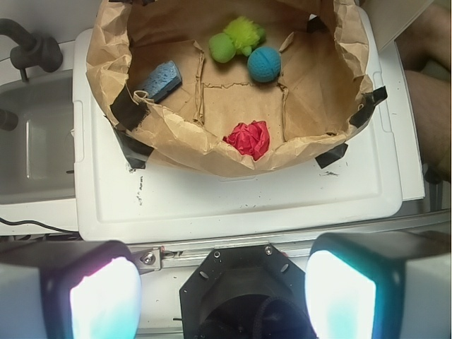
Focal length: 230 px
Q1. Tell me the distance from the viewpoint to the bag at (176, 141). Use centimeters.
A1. ~17.5 cm

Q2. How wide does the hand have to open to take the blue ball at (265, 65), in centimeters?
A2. ~3.9 cm

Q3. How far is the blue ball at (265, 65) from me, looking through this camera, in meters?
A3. ~0.266 m

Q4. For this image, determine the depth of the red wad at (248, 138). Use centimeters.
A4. ~25.2 cm

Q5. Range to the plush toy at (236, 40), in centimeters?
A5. ~27.3 cm

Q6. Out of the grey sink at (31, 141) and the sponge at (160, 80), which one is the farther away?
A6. The grey sink

